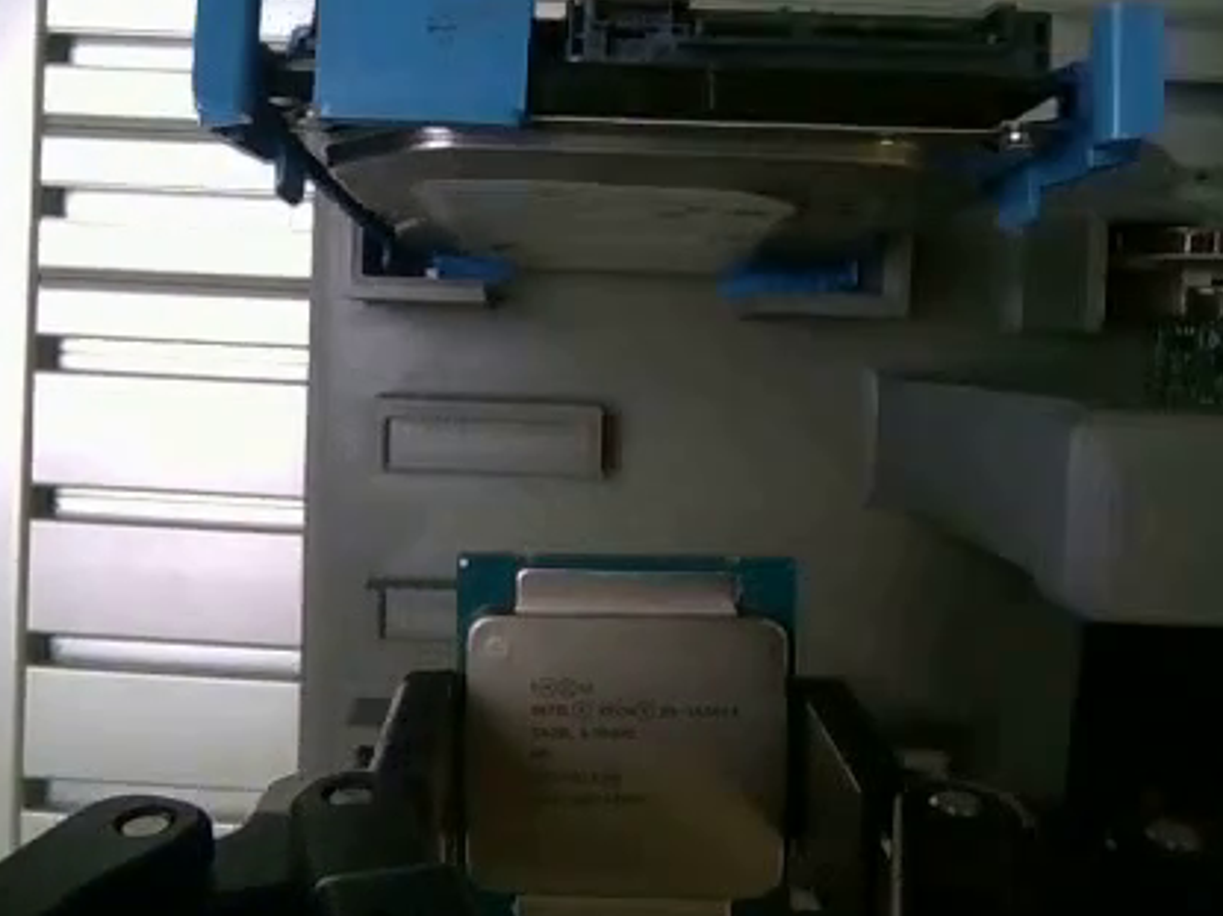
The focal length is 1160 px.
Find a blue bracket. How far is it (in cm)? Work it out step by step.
Location: (1112, 89)
Edges: (1060, 103), (1138, 151)
Size in the image = √((1138 - 1060)² + (151 - 103)²) = 92 px
Physical size ≈ 1.1 cm
Distance = focal length · physical size / size in the image = 1160 · 1.1 / 92 = 13.9 cm
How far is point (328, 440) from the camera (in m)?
0.298
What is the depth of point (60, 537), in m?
0.309
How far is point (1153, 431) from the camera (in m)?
0.156
